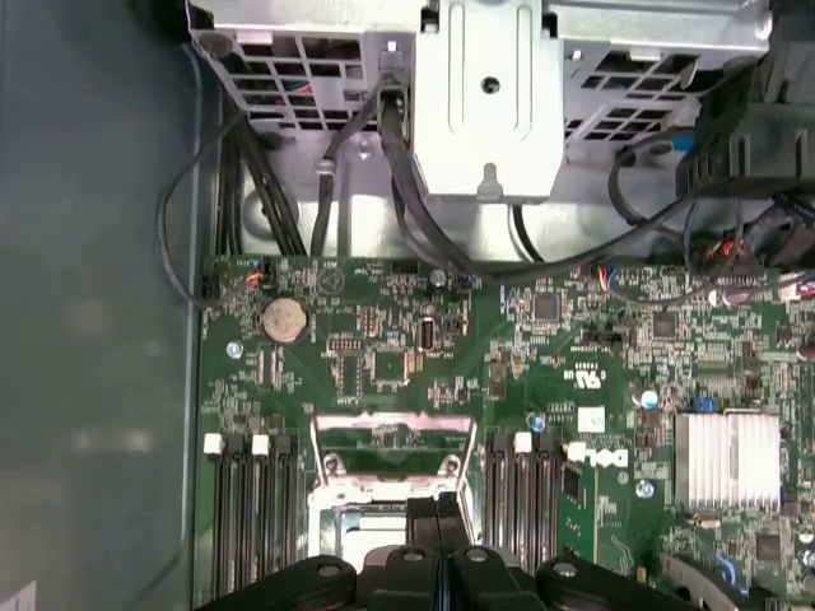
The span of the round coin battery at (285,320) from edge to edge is 2.1 centimetres.
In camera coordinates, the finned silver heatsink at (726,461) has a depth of 23.3 centimetres.
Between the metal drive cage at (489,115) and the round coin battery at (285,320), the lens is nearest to the metal drive cage.
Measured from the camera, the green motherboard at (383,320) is 23.8 centimetres away.
